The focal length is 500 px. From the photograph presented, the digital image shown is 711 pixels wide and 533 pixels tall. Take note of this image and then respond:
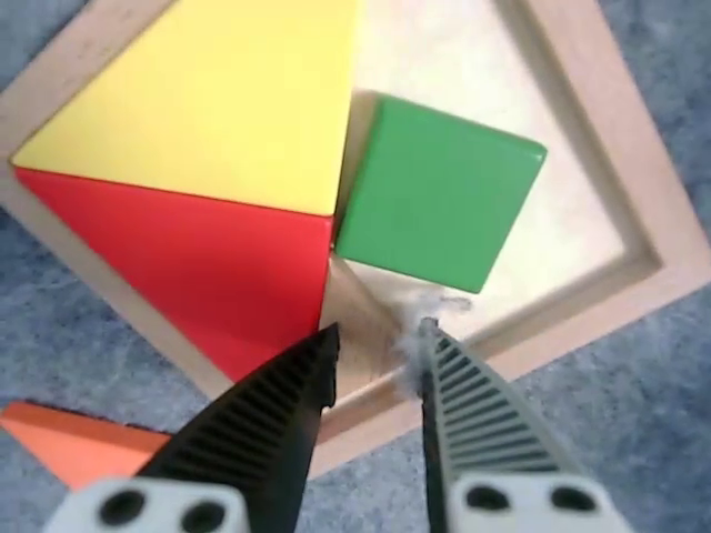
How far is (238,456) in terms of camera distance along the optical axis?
3.45 inches

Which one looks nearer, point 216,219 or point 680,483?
point 216,219

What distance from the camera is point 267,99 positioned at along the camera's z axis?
9.5 centimetres

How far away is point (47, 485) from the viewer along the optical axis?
0.543ft

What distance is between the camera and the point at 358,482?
0.156m

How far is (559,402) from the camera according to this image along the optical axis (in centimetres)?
13.7

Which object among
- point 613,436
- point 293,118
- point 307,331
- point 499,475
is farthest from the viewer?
point 613,436

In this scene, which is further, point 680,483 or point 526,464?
point 680,483

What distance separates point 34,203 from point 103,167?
1.9 cm

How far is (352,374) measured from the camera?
0.443ft

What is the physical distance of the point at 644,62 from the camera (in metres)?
0.096

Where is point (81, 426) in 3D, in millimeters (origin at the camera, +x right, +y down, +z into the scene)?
(-78, 46, 144)

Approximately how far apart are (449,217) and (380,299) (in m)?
0.030

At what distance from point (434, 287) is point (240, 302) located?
0.152ft

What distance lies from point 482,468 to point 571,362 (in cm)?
6.2

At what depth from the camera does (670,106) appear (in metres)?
0.099

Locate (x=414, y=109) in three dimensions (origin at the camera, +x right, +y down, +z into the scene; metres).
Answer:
(0.012, -0.030, 0.095)

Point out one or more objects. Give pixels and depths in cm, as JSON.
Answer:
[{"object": "tray", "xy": [628, 143], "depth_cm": 10.2}, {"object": "green square", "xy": [440, 193], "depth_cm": 10.2}]
